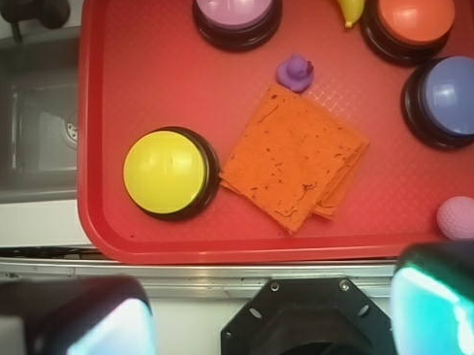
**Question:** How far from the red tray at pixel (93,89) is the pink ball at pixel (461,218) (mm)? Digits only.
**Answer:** 360

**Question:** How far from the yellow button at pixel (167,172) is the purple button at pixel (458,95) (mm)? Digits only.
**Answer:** 256

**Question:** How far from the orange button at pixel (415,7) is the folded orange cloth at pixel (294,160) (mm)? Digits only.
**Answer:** 173

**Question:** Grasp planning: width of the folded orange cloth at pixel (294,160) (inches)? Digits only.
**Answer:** 4.1

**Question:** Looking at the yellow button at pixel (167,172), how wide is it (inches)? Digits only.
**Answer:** 3.1

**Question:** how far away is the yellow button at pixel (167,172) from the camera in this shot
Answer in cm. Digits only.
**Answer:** 26.3

